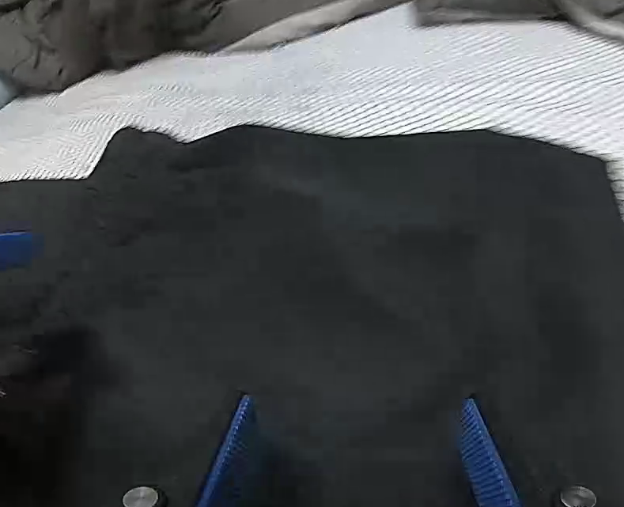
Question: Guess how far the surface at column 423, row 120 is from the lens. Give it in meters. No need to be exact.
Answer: 0.36m

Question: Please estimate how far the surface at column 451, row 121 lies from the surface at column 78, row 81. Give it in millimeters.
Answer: 612mm

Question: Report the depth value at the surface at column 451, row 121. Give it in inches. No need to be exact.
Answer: 14in

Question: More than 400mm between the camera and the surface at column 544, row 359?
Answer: Nope

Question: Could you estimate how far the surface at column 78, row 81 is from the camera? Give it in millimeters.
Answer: 684mm

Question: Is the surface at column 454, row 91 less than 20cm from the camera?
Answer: Nope

